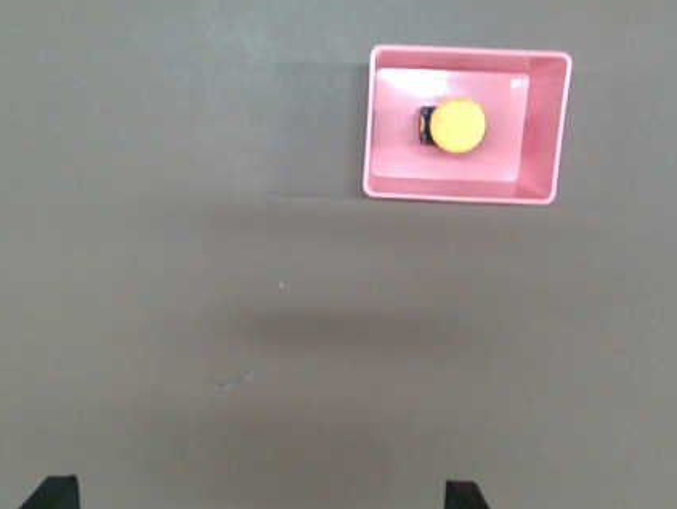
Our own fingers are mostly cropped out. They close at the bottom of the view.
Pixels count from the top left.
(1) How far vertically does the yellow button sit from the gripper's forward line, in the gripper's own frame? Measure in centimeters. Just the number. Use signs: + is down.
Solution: -13.0
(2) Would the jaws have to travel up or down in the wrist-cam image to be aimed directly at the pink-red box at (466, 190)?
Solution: up
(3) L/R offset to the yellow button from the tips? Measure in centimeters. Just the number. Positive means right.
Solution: +12.1
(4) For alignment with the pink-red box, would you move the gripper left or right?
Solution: right
